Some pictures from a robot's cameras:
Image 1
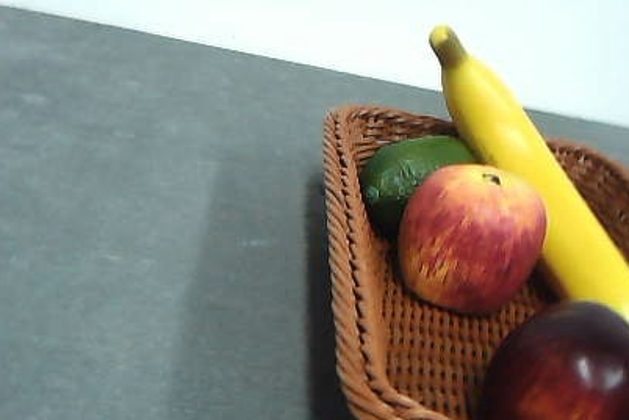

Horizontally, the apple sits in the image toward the right.
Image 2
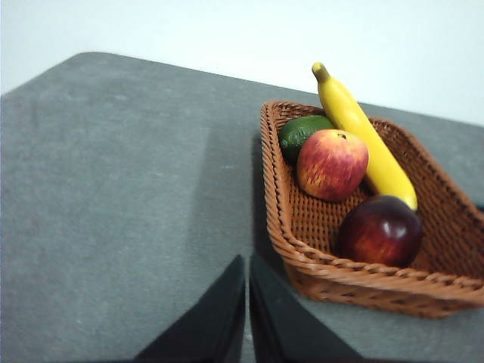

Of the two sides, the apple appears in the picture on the right.
